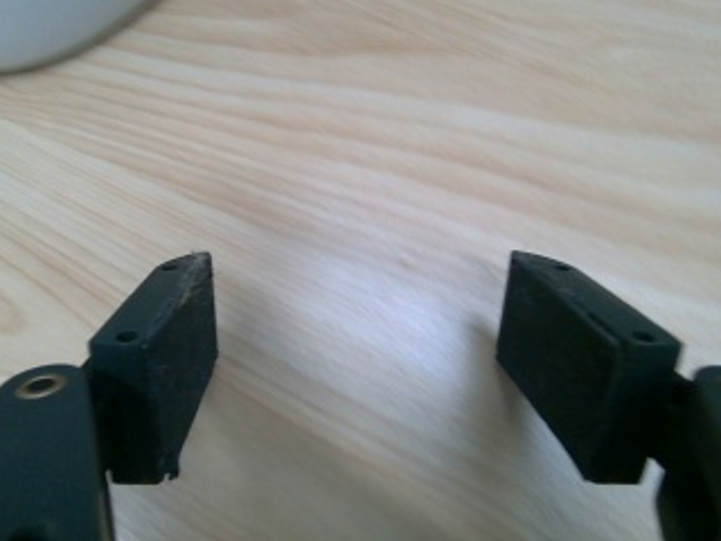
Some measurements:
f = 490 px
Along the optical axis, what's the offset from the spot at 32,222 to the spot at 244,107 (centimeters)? About 2.2 centimetres.
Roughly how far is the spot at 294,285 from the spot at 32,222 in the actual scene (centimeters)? About 7.0 centimetres.
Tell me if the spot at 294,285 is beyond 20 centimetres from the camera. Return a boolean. False
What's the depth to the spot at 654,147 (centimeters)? About 13.9 centimetres.
